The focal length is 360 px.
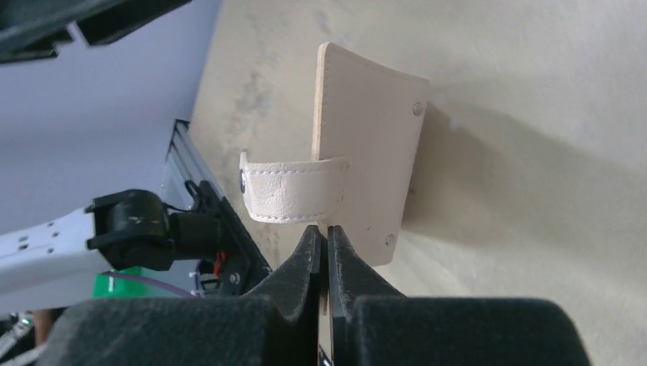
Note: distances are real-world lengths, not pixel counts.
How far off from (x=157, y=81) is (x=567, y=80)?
61.9 centimetres

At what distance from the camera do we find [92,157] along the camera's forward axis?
64.2cm

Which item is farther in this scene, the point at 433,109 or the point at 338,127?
the point at 433,109

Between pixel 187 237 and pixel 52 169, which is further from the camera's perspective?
pixel 52 169

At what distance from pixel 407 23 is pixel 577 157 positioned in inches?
6.28

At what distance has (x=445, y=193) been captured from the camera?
9.55 inches

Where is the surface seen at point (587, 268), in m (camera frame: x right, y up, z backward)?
(0.132, -0.043, -0.176)

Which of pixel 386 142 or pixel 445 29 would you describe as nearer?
pixel 386 142

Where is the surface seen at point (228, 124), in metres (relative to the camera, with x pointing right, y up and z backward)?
(-0.134, 0.082, -0.519)

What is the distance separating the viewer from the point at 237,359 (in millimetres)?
30

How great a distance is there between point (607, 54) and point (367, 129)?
0.129m

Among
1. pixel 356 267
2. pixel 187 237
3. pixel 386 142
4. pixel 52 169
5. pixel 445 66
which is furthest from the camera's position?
pixel 52 169

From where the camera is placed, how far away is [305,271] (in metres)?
0.093

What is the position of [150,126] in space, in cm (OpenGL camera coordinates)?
(-31.6, 10.3, -66.8)

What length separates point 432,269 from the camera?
0.246 metres

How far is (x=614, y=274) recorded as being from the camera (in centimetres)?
16.8

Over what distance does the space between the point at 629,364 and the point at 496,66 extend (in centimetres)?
17.1

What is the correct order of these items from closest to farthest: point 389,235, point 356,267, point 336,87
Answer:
point 356,267, point 336,87, point 389,235

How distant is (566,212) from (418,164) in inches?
3.95

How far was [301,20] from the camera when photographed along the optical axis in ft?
1.292

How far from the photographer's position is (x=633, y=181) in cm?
16.5

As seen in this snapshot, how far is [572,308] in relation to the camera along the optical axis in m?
0.180

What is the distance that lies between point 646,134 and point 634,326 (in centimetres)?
8.9
